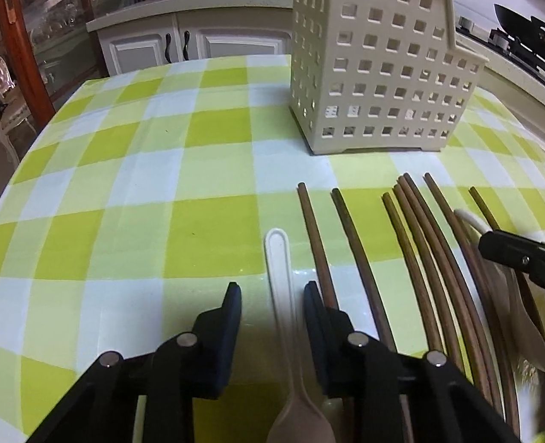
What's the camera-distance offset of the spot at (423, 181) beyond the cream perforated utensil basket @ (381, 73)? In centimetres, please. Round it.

around 4 centimetres

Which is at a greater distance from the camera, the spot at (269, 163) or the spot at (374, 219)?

the spot at (269, 163)

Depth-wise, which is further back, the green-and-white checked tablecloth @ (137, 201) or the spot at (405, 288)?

the green-and-white checked tablecloth @ (137, 201)

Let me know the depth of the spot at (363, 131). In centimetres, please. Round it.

around 18 centimetres

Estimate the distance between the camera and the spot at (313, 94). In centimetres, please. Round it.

around 16 centimetres

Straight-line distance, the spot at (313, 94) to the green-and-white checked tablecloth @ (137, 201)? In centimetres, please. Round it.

around 14 centimetres

